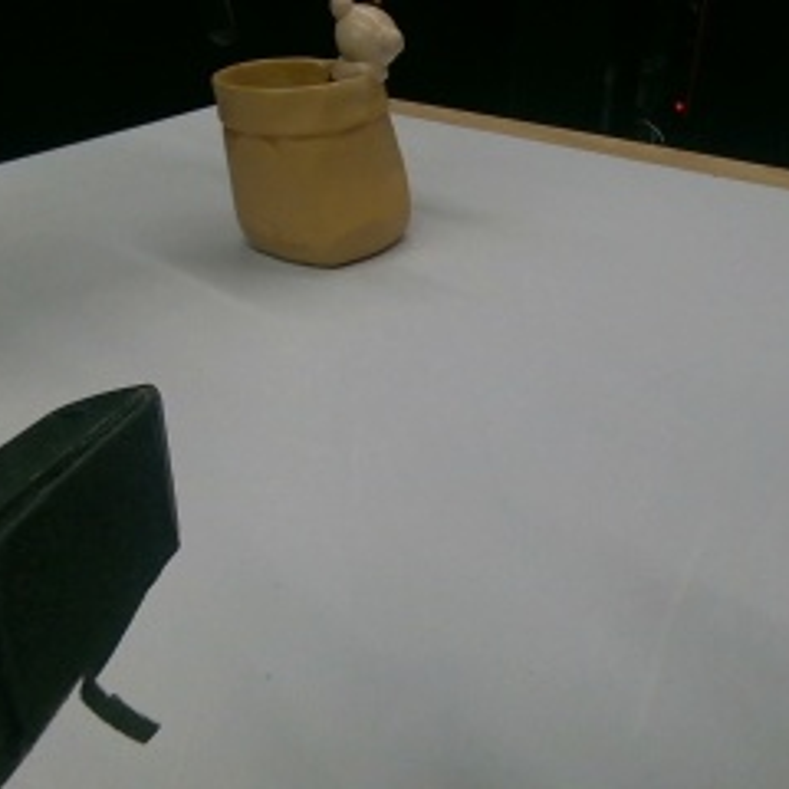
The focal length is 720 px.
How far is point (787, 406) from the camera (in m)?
0.232
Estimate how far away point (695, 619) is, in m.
0.166
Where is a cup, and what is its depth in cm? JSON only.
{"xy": [310, 159], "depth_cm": 30.2}
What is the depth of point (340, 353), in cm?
26.9
